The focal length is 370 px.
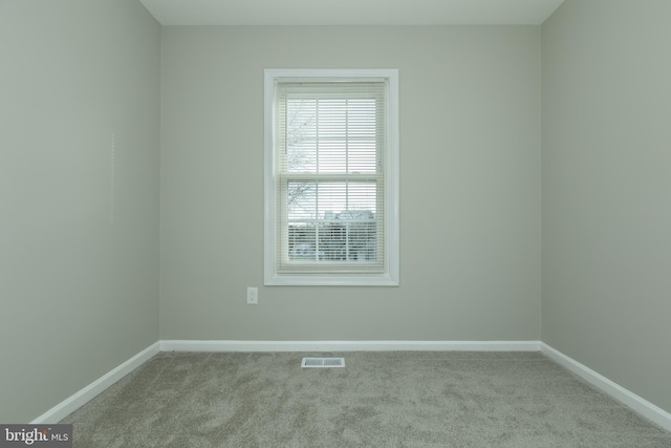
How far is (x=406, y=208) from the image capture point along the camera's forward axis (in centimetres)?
300

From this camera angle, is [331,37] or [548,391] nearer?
[548,391]

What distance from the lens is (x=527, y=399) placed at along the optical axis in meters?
2.15

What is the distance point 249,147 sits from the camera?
3004 mm

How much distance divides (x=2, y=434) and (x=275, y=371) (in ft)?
4.60

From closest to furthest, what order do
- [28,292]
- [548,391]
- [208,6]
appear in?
1. [28,292]
2. [548,391]
3. [208,6]

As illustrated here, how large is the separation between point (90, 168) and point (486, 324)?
3.01 metres

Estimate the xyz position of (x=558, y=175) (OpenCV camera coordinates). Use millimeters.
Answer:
(1661, -360, 2754)

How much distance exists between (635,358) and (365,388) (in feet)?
5.01

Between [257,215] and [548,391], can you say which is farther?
[257,215]

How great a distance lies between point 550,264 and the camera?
2852 mm

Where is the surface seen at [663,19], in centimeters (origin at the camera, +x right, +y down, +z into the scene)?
(167, -104, 189)

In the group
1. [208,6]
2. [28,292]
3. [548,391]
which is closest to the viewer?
[28,292]

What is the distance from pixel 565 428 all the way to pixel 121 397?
243 cm

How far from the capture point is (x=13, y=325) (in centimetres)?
164

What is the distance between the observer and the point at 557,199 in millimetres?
2766

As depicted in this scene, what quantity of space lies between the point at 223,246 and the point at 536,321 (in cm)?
261

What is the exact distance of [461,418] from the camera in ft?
6.33

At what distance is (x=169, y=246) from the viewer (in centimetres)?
300

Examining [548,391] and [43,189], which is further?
[548,391]

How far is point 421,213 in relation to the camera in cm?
300

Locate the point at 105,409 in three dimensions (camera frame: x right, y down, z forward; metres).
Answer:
(-1.26, 1.01, 2.02)

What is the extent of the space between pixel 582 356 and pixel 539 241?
90 centimetres
